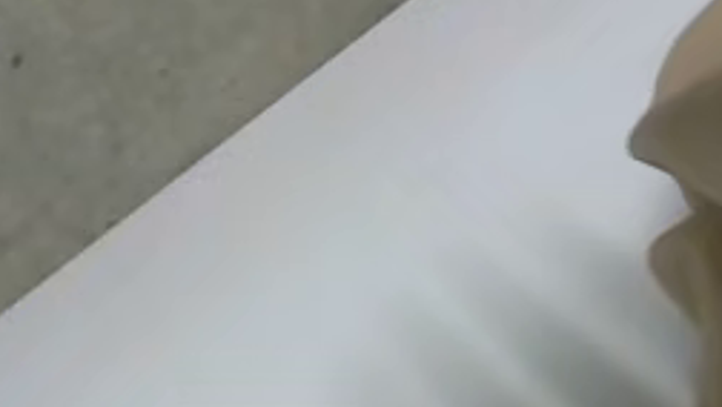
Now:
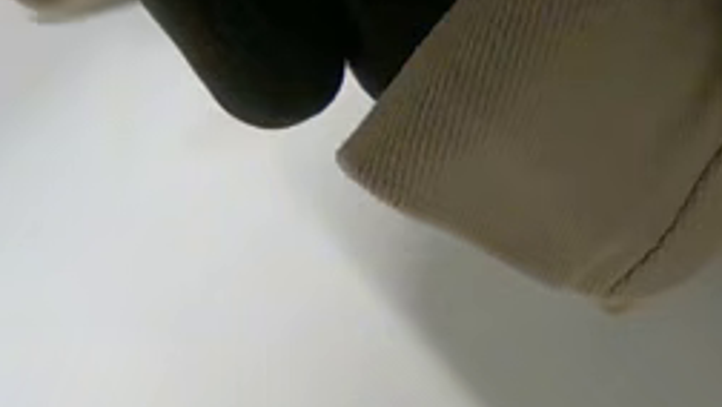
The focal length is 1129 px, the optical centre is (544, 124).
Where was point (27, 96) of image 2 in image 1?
out of view
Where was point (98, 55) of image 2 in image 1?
out of view
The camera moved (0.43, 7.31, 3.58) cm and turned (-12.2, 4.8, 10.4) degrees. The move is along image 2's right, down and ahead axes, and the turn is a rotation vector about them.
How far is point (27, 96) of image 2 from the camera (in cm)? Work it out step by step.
Same point in image 1: out of view, so can't triangulate
Depth ≈ 34.0 cm
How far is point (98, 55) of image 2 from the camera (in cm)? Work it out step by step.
Same point in image 1: out of view, so can't triangulate
Depth ≈ 32.2 cm
